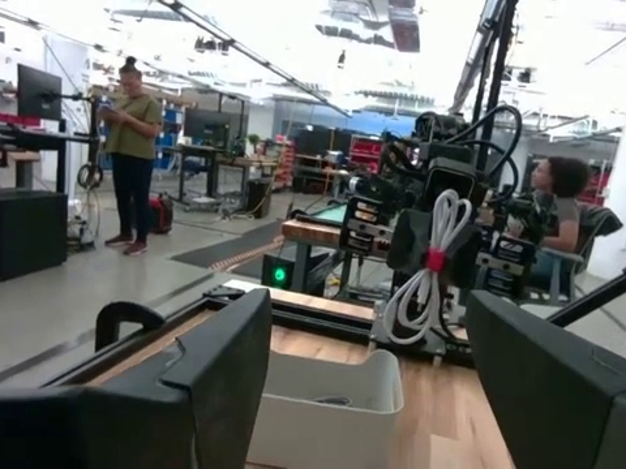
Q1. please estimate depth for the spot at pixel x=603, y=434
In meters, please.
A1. Roughly 0.056 m.

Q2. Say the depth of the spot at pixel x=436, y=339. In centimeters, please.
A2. The spot at pixel x=436, y=339 sits about 69.8 cm away.

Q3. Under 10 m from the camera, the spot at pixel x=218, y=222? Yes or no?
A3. yes

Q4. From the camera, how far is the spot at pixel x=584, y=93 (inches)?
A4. Approximately 168.8 in.

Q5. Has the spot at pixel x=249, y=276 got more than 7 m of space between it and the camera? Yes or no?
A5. no

